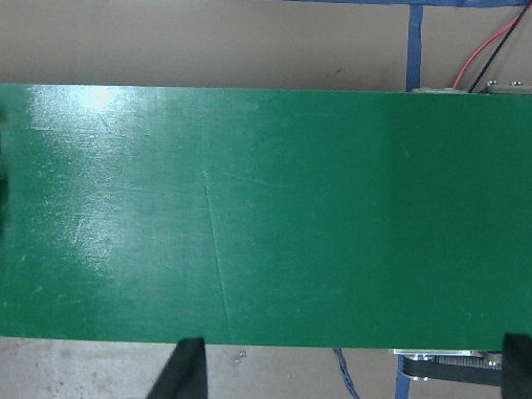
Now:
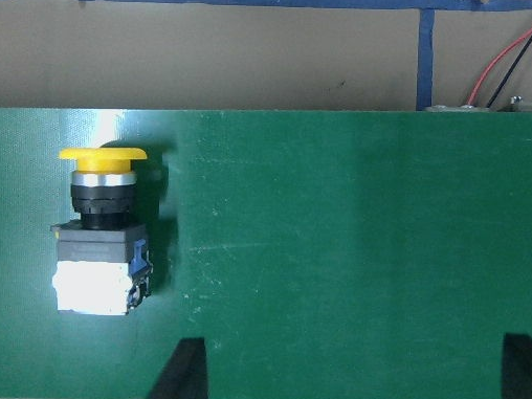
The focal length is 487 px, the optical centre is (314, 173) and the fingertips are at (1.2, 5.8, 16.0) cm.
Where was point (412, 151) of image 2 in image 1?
[400, 126]
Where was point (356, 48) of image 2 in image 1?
[352, 39]
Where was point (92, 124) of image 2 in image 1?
[121, 98]
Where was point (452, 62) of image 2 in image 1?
[438, 52]
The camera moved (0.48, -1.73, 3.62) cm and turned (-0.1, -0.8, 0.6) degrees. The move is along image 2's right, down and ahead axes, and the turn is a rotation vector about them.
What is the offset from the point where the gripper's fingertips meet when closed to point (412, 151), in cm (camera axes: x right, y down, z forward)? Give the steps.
Match in image 1: (400, 126)
Lens distortion: small
Corrected for the turn = (400, 126) rotated by (0.1, 0.8, -0.6) degrees = (407, 124)
Disparity in y = 124 - 151 = -27 px
Pixels from centre = 124 - 173 = -49 px
Depth = (focal length * move down - pixels from centre * move ahead) / disparity = (487 * (-1.73) - (-49) * 3.62) / (-27) = (-842.51 - (-177.38)) / (-27) = -665.13 / (-27) = 24.6 cm
Right of the camera = (x - centre x) * depth / focal length = (412 - 314) * 24.6 / 487 = 5.0 cm
Down from the camera = (y - centre y) * depth / focal length = (151 - 173) * 24.6 / 487 = -1.1 cm
Offset = (right, down, depth) - fingertips = (5.0, -1.1, 24.6) - (1.2, 5.8, 16.0) = (3.8, -6.9, 8.6) cm
Between the fingers? no
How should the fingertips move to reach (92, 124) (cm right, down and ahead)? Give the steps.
Match in image 1: (121, 98)
Lens distortion: small
Corrected for the turn = (121, 98) rotated by (0.1, 0.8, -0.6) degrees = (128, 100)
Disparity in x = 128 - 92 = 36 px
Pixels from centre = 128 - 314 = -186 px
Depth = (focal length * move right - pixels from centre * move ahead) / disparity = (487 * 0.48 - (-186) * 3.62) / 36 = (233.76 - (-673.32)) / 36 = 907.08 / 36 = 25.2 cm
Right of the camera = (x - centre x) * depth / focal length = (92 - 314) * 25.2 / 487 = -11.5 cm
Down from the camera = (y - centre y) * depth / focal length = (124 - 173) * 25.2 / 487 = -2.5 cm
Offset = (right, down, depth) - fingertips = (-11.5, -2.5, 25.2) - (1.2, 5.8, 16.0) = (-12.7, -8.3, 9.2) cm
Between the fingers? no
